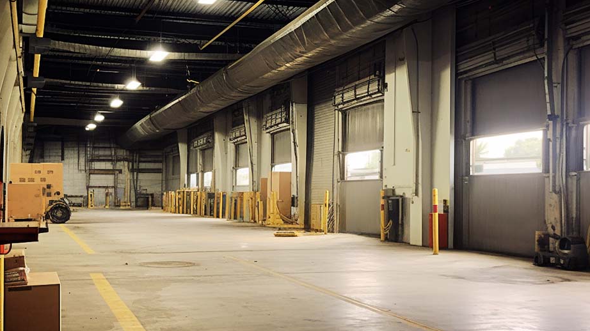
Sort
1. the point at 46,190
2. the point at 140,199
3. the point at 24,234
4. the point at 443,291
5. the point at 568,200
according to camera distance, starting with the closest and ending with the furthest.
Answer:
the point at 24,234, the point at 443,291, the point at 568,200, the point at 46,190, the point at 140,199

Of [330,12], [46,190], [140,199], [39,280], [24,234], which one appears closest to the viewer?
[24,234]

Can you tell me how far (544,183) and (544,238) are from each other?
3.74 ft

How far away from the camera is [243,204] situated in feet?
87.0

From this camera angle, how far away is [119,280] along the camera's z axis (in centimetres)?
882

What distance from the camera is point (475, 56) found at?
1362 centimetres

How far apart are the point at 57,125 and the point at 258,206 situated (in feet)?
87.0

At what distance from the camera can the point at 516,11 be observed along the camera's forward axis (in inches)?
498

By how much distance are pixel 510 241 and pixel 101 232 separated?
38.2 ft

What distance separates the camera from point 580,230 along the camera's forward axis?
11.0 metres

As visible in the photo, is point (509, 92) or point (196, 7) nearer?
point (509, 92)

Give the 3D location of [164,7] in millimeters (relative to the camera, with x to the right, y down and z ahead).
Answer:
(-3699, -4472, 18254)

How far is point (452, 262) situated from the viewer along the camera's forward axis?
11346 millimetres

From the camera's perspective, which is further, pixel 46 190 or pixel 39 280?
pixel 46 190

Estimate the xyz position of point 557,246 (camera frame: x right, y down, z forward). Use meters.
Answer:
(4.45, 1.39, 10.87)

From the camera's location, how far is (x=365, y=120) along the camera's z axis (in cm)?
1792

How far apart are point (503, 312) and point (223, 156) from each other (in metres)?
25.1

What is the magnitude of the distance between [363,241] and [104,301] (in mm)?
9642

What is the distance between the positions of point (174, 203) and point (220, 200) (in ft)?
28.2

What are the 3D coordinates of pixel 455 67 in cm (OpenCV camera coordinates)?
(354, -216, 1427)

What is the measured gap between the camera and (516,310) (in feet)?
22.0

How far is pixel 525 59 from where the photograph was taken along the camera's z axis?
39.9 ft
